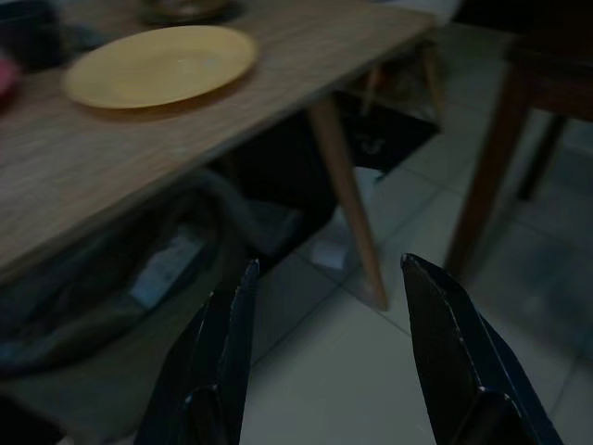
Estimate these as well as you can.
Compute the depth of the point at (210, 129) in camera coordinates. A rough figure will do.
~34 cm
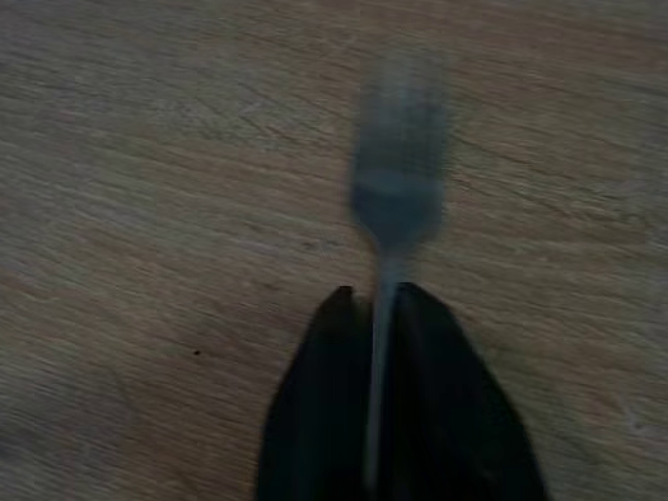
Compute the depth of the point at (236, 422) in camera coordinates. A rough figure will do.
~10 cm
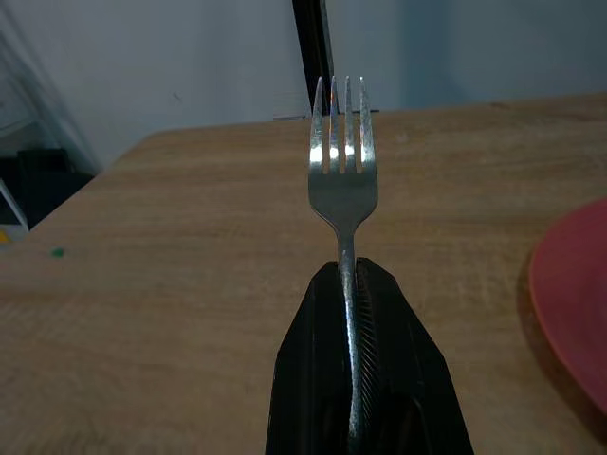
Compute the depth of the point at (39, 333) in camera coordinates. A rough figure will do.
~27 cm
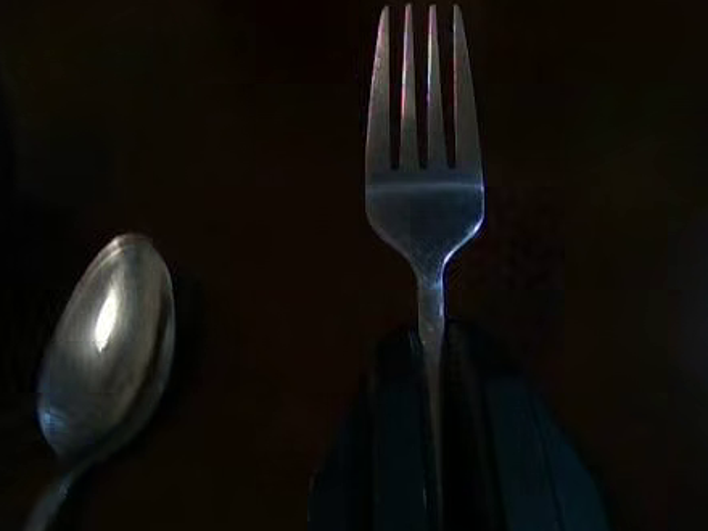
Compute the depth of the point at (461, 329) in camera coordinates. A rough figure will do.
~10 cm
